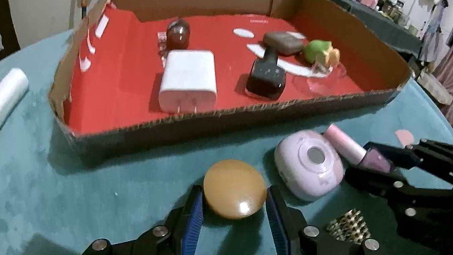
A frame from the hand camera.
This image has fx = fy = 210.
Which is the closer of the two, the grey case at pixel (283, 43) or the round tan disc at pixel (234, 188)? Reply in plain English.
Measured from the camera, the closer of the grey case at pixel (283, 43) and the round tan disc at pixel (234, 188) is the round tan disc.
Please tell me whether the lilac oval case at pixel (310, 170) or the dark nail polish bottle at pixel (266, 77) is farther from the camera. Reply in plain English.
Of the lilac oval case at pixel (310, 170) and the dark nail polish bottle at pixel (266, 77), the one sitting further away is the dark nail polish bottle.
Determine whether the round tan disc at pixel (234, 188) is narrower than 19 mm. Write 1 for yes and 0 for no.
0
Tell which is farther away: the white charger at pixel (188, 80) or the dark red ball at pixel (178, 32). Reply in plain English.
Between the white charger at pixel (188, 80) and the dark red ball at pixel (178, 32), the object deeper in the scene is the dark red ball.
